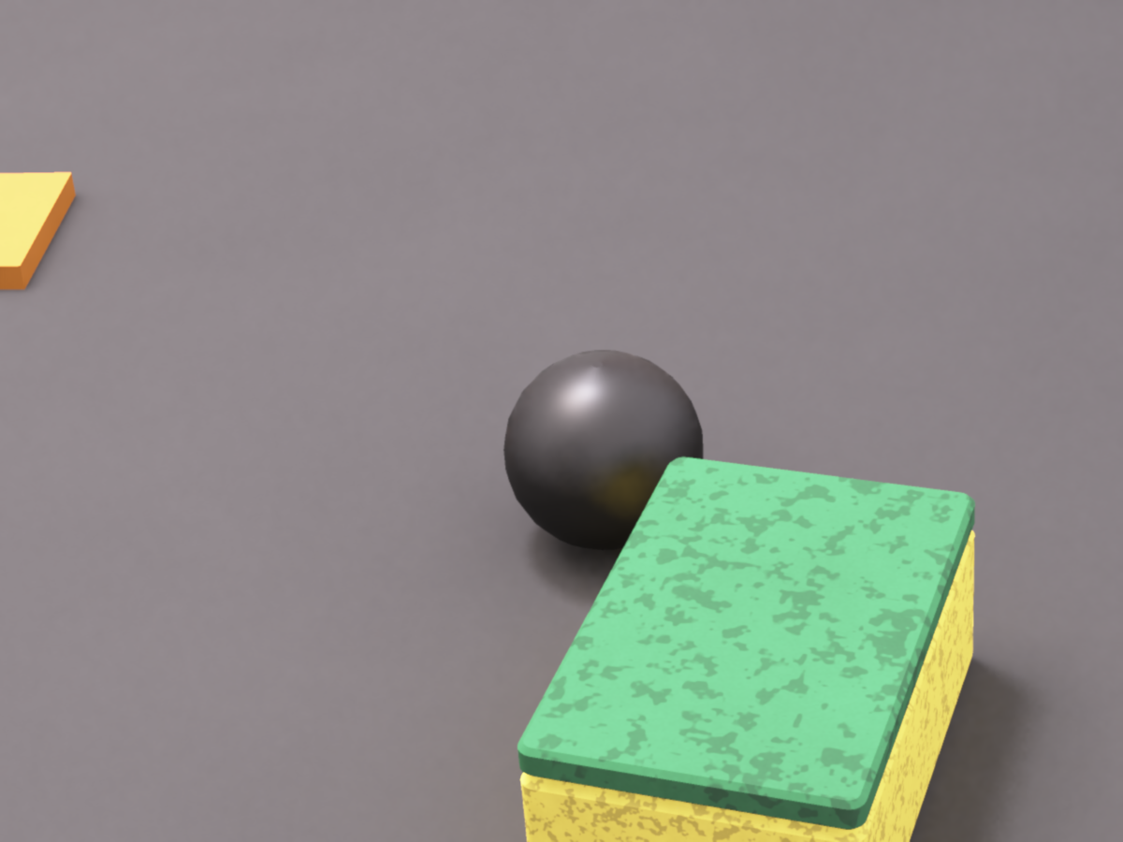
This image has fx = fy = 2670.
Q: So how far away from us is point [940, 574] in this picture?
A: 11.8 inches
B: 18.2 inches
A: B
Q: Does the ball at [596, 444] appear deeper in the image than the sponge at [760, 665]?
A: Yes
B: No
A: A
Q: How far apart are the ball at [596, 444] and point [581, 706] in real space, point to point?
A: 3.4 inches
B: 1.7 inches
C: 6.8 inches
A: A
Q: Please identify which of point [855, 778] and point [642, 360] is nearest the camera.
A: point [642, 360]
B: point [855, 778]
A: B
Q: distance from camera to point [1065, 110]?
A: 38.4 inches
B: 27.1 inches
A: B
